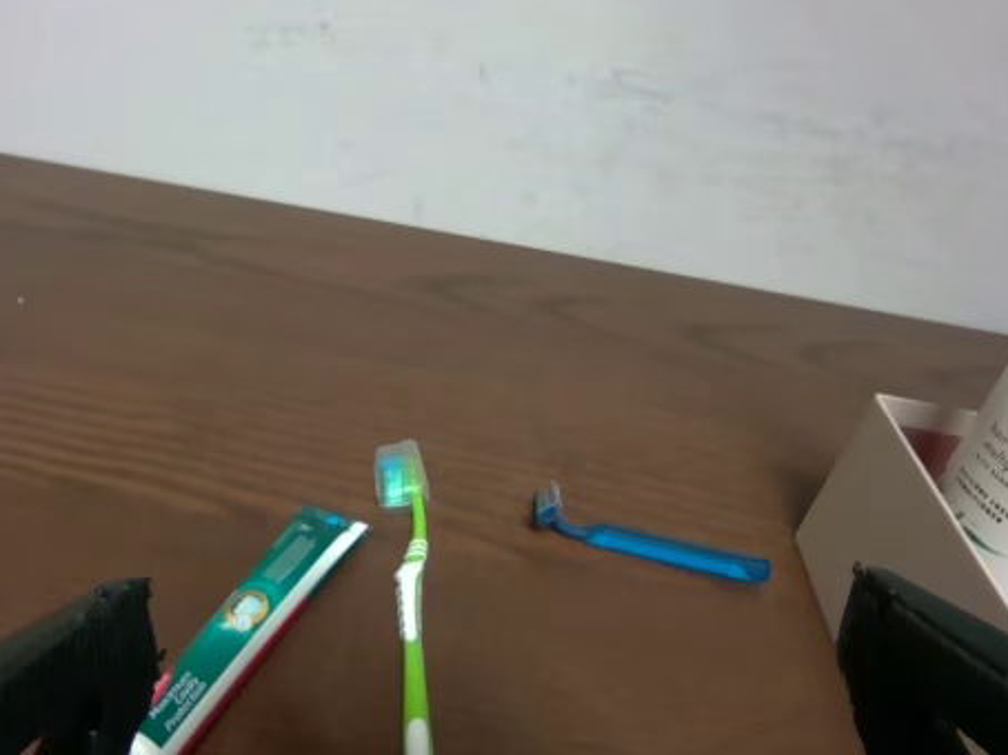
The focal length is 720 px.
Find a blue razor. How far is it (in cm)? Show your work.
Position in the image: (713, 562)
Opposite edges: (536, 501), (762, 582)
Apparent size = sqrt((762 - 536)**2 + (582 - 501)**2) = 240 px
Actual size ~ 10.9 cm
Distance = focal length * actual size / apparent size = 720 * 10.9 / 240 = 32.7 cm
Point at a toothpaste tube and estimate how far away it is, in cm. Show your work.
Position in the image: (209, 673)
Opposite edges: (215, 613), (266, 653)
Apparent size = sqrt((266 - 215)**2 + (653 - 613)**2) = 65 px
Actual size ~ 2.3 cm
Distance = focal length * actual size / apparent size = 720 * 2.3 / 65 = 25.5 cm
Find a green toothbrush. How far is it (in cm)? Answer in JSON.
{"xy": [402, 489], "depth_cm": 33.0}
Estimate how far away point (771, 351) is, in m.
0.532
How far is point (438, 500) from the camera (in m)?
0.344
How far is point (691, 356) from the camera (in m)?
0.508
